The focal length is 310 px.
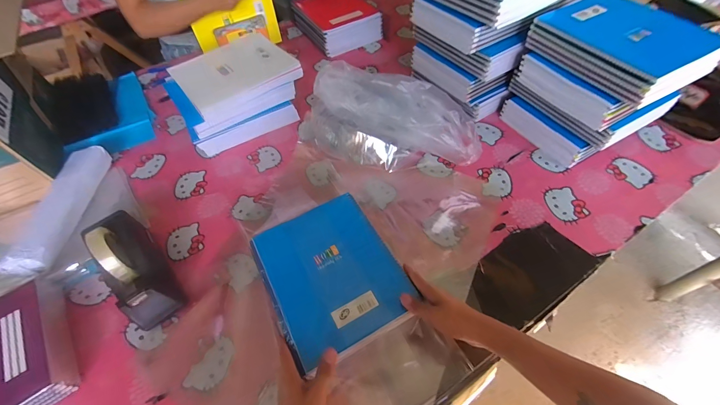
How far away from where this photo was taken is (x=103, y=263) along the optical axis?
0.500 m

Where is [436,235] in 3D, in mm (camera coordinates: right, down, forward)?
(150, 65, 619)

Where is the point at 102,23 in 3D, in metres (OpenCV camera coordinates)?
(-1.405, -0.977, 1.717)

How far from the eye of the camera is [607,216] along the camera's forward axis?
2.048 feet

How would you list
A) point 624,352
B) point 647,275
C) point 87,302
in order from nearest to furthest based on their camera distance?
point 87,302, point 624,352, point 647,275

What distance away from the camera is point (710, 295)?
4.387 ft

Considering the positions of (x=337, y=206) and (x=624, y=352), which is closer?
(x=337, y=206)

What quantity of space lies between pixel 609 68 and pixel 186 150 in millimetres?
925

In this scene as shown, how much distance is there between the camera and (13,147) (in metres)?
0.655

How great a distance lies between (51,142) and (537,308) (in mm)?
1160

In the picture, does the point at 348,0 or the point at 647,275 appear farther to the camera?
the point at 647,275

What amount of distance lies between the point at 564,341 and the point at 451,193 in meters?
1.079

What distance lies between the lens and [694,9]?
0.990 metres

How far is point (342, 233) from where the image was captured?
0.563m

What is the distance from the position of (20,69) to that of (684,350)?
2.483m

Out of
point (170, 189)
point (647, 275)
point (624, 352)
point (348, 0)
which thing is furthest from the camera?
point (647, 275)

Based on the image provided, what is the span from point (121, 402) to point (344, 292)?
1.250 feet

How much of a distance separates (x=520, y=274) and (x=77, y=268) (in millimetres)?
848

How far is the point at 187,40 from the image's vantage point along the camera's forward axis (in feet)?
3.586

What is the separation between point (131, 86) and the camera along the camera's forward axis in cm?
98.9

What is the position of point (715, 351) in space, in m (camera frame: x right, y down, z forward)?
(1.451, 0.607, 1.286)

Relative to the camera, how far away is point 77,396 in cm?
49.6

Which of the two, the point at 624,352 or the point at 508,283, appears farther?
the point at 624,352
